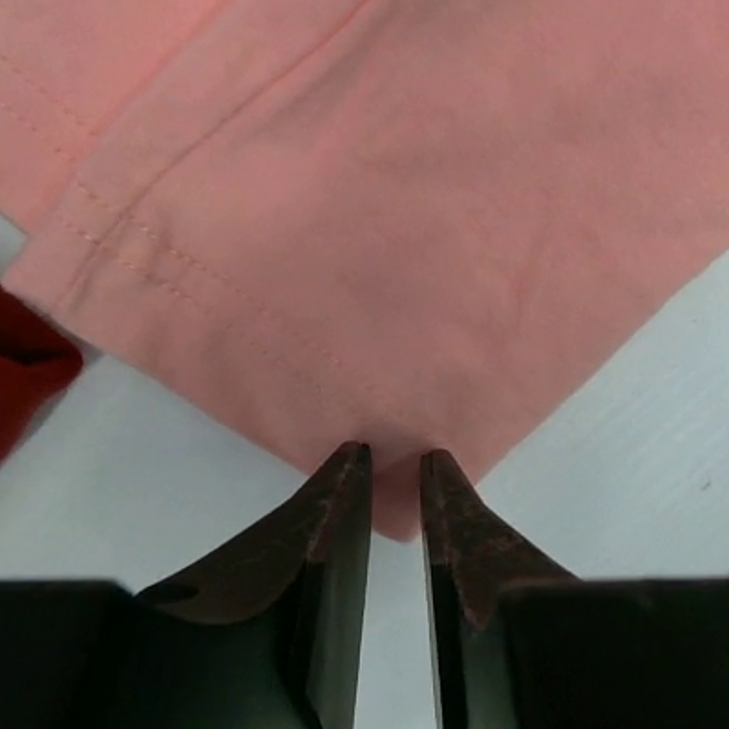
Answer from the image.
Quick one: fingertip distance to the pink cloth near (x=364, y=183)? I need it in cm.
Around 5.5 centimeters
